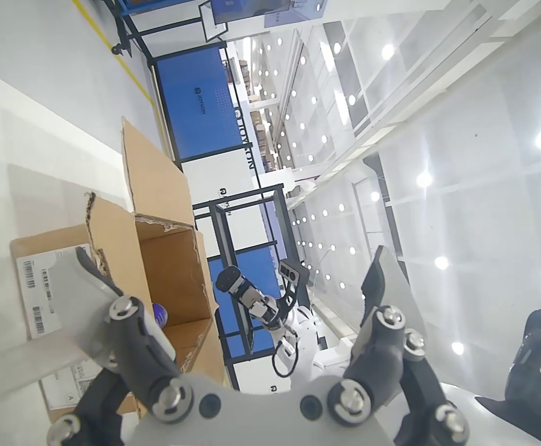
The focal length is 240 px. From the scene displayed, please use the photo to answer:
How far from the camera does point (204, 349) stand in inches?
16.58

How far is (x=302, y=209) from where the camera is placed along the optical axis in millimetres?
7794

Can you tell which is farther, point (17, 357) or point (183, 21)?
point (183, 21)

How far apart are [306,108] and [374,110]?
193.2 centimetres

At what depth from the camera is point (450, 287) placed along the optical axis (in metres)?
4.37

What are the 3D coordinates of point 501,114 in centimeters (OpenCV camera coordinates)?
(329.7, -155.5, 334.3)

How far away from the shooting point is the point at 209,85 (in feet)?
11.31

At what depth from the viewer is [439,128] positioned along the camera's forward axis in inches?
169.29

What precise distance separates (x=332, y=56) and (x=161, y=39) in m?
3.84

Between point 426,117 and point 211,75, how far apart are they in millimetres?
3910

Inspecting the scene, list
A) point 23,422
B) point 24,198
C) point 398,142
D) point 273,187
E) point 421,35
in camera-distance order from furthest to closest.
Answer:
point 398,142 → point 421,35 → point 273,187 → point 24,198 → point 23,422

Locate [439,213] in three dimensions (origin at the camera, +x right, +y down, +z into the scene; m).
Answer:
(3.167, -0.188, 4.460)

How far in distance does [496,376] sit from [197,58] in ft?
22.52

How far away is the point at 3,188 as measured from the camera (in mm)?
266

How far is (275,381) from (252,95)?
5.94 metres

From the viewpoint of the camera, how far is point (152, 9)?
2650 mm

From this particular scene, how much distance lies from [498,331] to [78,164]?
5425 millimetres

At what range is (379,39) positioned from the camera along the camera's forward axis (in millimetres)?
4687

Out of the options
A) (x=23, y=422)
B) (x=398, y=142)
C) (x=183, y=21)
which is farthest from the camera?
(x=398, y=142)

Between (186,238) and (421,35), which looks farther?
(421,35)

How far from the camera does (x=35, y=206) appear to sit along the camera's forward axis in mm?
310

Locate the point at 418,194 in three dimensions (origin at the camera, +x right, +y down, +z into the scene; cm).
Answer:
(298.9, -58.3, 487.4)

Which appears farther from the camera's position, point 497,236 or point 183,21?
point 497,236
